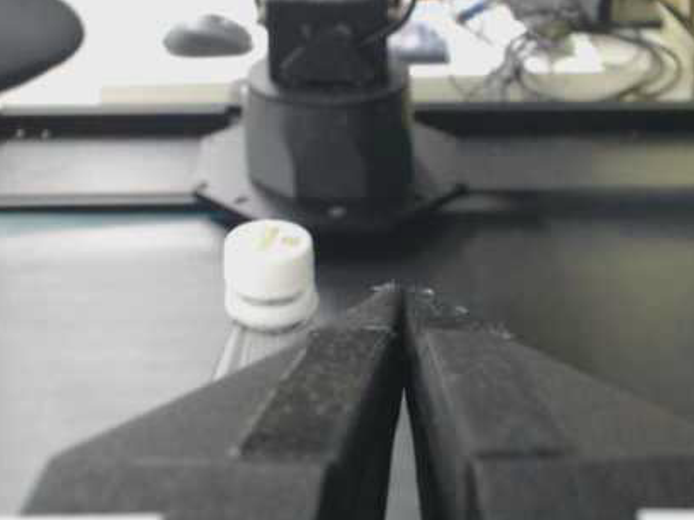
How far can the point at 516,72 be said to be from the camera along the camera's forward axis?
3.484 ft

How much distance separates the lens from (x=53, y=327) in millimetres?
667

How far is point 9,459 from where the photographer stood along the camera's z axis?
56.3 cm

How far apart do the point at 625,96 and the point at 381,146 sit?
407 mm

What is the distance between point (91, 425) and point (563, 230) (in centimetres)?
36.4

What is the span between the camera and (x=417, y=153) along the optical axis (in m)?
0.82

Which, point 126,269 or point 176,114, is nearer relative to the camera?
point 126,269

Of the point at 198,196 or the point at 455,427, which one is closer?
the point at 455,427

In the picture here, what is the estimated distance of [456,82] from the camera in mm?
1056

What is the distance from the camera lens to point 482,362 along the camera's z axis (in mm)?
115

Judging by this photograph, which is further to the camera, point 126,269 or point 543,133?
point 543,133

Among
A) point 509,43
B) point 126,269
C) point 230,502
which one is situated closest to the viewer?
point 230,502

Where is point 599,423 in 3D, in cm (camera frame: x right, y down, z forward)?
(2.2, 1.4, 9.5)

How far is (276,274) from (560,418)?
0.27m

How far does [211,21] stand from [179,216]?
1.304ft

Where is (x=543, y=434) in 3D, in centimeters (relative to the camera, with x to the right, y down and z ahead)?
(1.7, 1.5, 9.3)

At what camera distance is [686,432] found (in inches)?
3.63

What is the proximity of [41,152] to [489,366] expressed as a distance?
803 millimetres

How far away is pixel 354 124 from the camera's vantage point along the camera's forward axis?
2.347ft

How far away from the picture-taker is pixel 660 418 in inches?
3.79

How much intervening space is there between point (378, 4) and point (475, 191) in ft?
0.64

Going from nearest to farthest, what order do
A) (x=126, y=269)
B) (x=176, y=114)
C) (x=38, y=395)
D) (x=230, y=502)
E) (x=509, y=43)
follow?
(x=230, y=502) → (x=38, y=395) → (x=126, y=269) → (x=176, y=114) → (x=509, y=43)

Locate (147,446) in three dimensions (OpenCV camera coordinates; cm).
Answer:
(-1.6, 1.5, 9.2)
